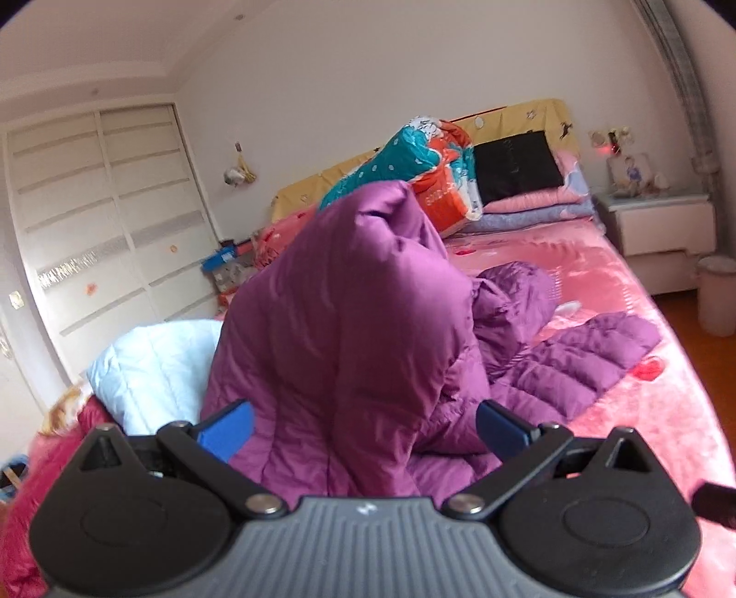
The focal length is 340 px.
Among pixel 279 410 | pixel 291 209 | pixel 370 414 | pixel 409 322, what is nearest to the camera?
pixel 409 322

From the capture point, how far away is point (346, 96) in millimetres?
1753

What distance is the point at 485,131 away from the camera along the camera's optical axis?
1450mm

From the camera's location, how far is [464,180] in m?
1.273

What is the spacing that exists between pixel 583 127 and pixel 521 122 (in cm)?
33.4

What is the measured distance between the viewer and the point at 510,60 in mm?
1263

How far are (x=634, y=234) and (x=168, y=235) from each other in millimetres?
2952

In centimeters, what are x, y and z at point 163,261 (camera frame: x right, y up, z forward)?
(-158.4, 47.5, 227.4)

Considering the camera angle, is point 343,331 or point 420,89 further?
point 420,89

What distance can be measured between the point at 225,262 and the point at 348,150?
4.098 feet

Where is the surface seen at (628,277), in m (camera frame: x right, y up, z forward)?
(0.532, 0.094, 0.565)

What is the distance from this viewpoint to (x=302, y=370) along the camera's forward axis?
19.1 cm

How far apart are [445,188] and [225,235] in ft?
7.033

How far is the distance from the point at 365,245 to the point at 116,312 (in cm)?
249.4

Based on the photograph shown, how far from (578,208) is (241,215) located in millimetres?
2352

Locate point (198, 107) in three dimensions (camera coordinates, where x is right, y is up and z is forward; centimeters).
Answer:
(-146.0, 183.3, 225.4)

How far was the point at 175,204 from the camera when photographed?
238.9cm

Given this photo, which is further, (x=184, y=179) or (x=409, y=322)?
(x=184, y=179)

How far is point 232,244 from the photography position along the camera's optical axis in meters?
2.520

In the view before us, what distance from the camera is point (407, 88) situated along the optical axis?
5.192 ft

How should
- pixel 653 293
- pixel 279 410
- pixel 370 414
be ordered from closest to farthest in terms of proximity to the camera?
pixel 370 414, pixel 279 410, pixel 653 293

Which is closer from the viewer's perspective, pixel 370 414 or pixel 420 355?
pixel 420 355

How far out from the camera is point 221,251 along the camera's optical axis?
244.6cm
